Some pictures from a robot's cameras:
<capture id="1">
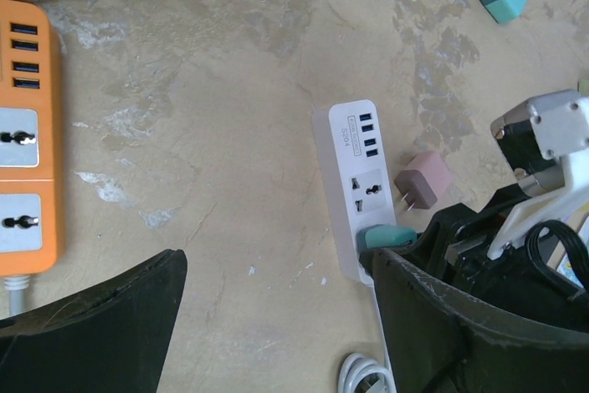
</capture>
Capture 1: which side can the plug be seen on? right
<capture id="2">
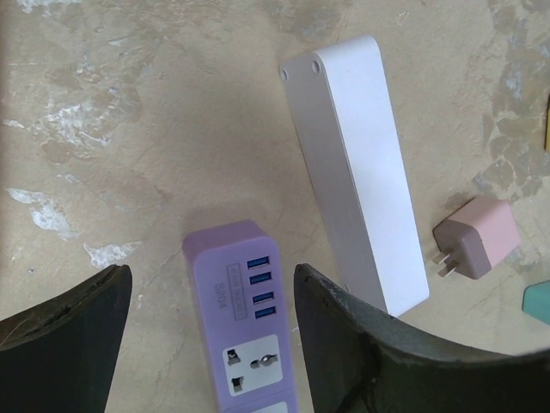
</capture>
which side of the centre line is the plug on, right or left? right
